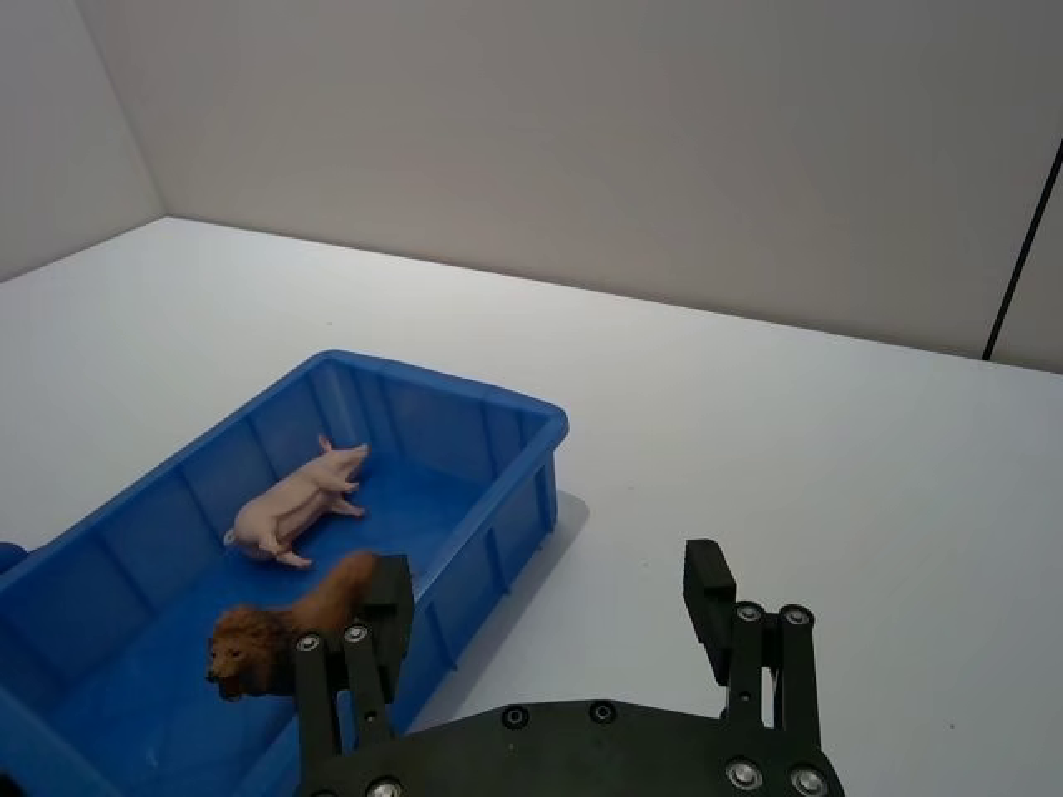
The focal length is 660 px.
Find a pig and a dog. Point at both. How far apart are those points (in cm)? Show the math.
Pig: pixel (299, 497), depth ≈ 36.6 cm
Dog: pixel (281, 631), depth ≈ 25.6 cm
Gap in the image plane ≈ 4.8 cm
Depth gap = 36.6 - 25.6 = 11.0 cm
Distance = sqrt(gap in the image plane^2 + depth gap^2) = sqrt(4.8^2 + 11.0^2) = 12.0 cm
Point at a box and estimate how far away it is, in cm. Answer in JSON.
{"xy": [447, 384], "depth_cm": 37.1}
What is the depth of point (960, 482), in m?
0.359
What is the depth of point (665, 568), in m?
0.340
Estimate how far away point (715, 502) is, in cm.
37.2
